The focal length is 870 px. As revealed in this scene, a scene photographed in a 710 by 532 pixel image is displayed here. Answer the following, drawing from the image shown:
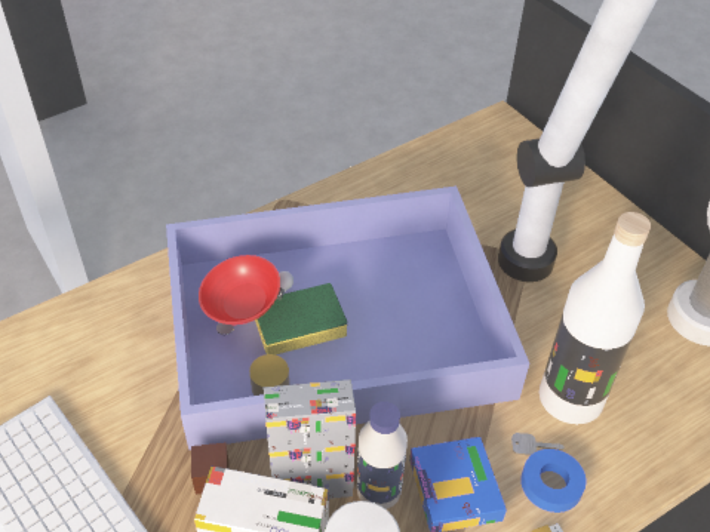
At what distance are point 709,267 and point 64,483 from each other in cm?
79.5

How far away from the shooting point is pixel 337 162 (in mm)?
2720

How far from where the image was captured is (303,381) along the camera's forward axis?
1.082 metres

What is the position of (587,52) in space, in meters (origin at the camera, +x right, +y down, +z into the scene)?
(0.233, -0.215, 0.893)

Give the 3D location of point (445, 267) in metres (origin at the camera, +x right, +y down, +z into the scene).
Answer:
(0.123, 0.002, 1.211)

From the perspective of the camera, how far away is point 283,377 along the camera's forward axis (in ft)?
3.425

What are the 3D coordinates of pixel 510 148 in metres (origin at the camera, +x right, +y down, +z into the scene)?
(0.242, -0.183, 1.381)

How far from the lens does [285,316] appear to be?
43.65 inches

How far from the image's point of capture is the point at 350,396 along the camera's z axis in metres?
0.864

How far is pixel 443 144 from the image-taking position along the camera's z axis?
1386mm

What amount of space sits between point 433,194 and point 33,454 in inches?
24.01

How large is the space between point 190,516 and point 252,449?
105 millimetres

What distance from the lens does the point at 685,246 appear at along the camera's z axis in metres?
1.250

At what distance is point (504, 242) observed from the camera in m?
1.200

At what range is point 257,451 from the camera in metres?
1.020
